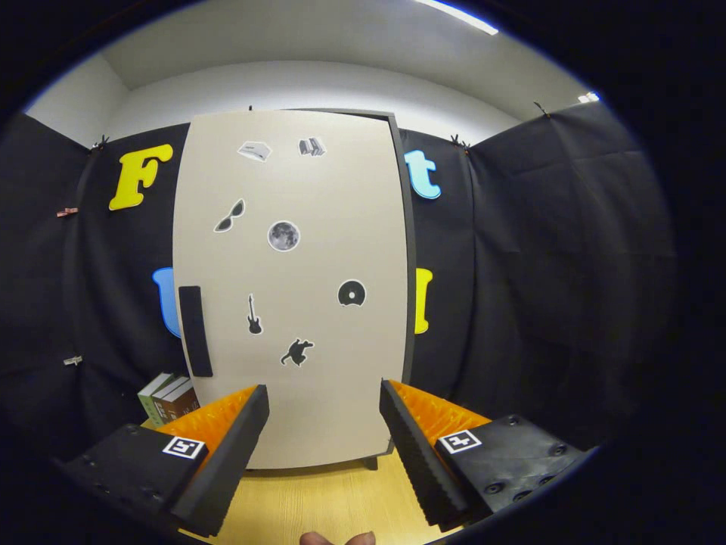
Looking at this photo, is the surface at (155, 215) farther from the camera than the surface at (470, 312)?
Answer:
Nope.
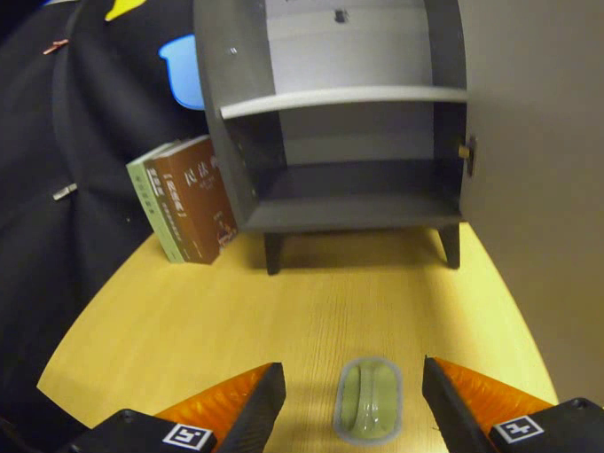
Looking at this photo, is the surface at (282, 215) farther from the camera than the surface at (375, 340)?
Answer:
Yep.
